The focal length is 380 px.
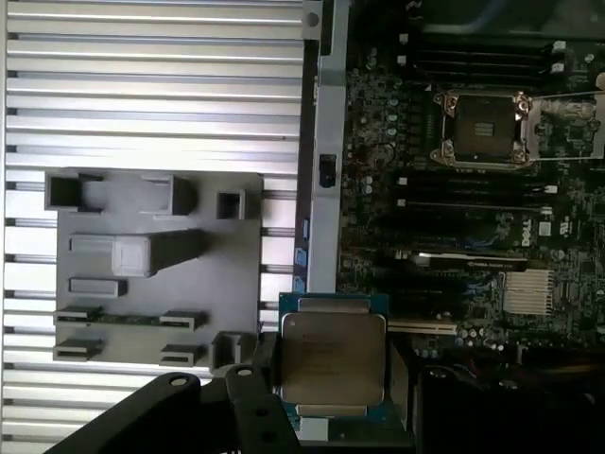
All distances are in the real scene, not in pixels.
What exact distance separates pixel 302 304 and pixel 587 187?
363 mm

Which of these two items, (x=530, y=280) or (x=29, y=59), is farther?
(x=29, y=59)

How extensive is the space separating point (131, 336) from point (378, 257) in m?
0.274

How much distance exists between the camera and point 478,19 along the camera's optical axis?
1.128 ft

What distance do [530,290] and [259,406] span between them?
36.2cm

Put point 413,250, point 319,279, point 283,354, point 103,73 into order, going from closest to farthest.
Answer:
point 283,354 → point 319,279 → point 413,250 → point 103,73

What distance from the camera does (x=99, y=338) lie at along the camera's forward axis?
39.8 centimetres

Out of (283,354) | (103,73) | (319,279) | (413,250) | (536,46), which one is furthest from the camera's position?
(103,73)

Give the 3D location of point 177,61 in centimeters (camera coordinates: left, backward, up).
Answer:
(13.3, -39.3, 18.0)

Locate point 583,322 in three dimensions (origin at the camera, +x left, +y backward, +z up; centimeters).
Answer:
(-28.3, -37.3, -9.1)

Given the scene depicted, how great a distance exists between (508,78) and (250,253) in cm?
31.3

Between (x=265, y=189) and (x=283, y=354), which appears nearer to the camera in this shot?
(x=283, y=354)

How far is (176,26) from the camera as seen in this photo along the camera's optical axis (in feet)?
1.285

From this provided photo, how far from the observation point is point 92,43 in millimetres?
395

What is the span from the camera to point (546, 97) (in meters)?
0.365

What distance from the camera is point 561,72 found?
1.160 feet

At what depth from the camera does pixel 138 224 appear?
394 millimetres

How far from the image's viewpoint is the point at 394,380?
14.6cm

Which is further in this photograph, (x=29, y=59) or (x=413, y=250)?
(x=29, y=59)

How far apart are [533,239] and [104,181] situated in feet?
1.467

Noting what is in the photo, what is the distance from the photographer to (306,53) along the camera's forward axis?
0.370 m

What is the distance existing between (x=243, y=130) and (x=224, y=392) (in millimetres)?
325

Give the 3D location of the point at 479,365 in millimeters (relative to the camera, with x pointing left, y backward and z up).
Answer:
(-176, -369, -133)
